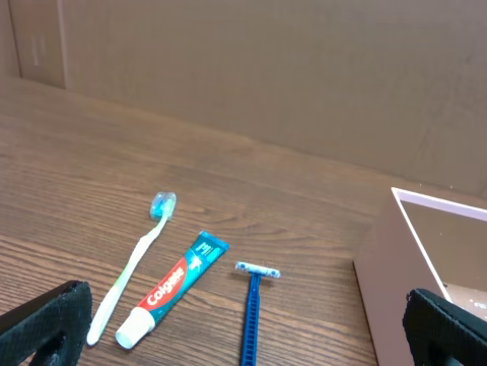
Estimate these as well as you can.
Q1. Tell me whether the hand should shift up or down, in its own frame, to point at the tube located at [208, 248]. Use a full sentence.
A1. For pointing at the tube located at [208, 248], the required vertical shift in the gripper's frame is down.

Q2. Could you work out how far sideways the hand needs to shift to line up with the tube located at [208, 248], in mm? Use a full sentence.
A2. The left-right offset of the tube located at [208, 248] with respect to the end effector is 38 mm to the left.

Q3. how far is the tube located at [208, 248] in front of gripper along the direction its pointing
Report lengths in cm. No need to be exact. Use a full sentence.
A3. The remaining forward travel before the fingers are even with the tube located at [208, 248] is 20 cm.

